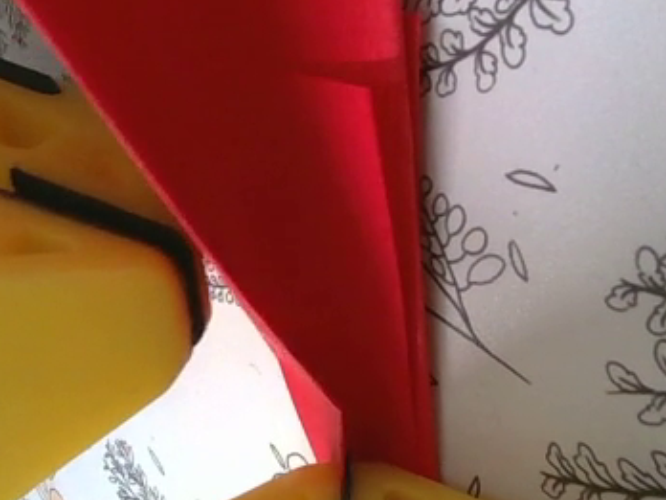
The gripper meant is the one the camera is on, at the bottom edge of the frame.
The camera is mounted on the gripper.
How far is the thin bright red paper at column 215, row 43 displaced vertically from the end effector's aim, in the end effector frame? -> 54 millimeters up
to reach the thin bright red paper at column 215, row 43 do the jaws go right? Reply YES or NO. -> NO
Estimate how much forward motion is left before the fingertips come level with the thin bright red paper at column 215, row 43. -> 11 millimeters
